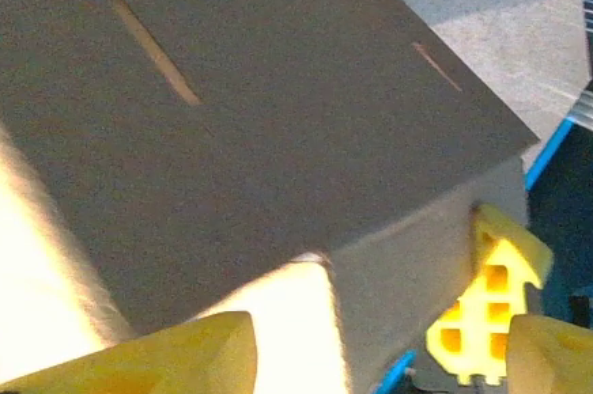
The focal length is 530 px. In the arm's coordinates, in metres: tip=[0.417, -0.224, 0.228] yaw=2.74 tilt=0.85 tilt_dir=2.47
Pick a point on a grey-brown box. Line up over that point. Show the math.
Grey-brown box: pixel (238, 122)
Spot straight below the gripper: (234, 220)
Error right in the picture ≈ 0.023 m
Error up in the picture ≈ 0.000 m
Picture right, in the arm's axes = (cos(yaw), sin(yaw)) = (cos(2.74), sin(2.74)) = (-0.920, 0.391)
Picture up, in the arm's axes = (-sin(yaw), cos(yaw)) = (-0.391, -0.920)
Move = error right * picture right + error up * picture up = 0.023 * (-0.920, 0.391) + 0.000 * (-0.391, -0.920) = (-0.021, 0.009) m
Target = tip + move = (0.417, -0.224) + (-0.021, 0.009) = (0.396, -0.215) m
Length of the move = sqrt((-0.021)^2 + 0.009^2) = 0.023 m
Lined up before the move (within 0.02 m)? 0.023 >= 0.02, so no
